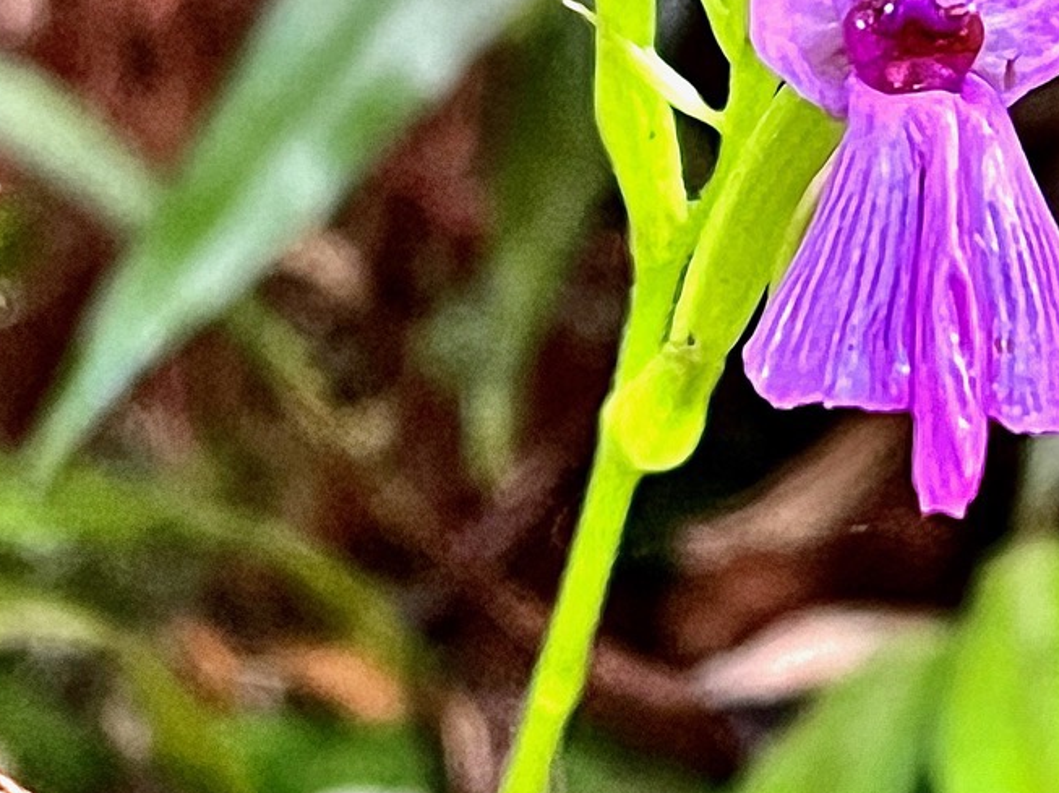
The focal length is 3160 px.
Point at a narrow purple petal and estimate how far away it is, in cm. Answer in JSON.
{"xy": [947, 321], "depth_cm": 11.2}
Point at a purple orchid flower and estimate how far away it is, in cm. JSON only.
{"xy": [933, 182], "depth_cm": 11.3}
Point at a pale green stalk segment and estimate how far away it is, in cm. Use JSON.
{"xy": [623, 21], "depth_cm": 12.3}
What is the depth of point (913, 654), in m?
0.185
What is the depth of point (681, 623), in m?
0.199
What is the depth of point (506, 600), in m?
0.192
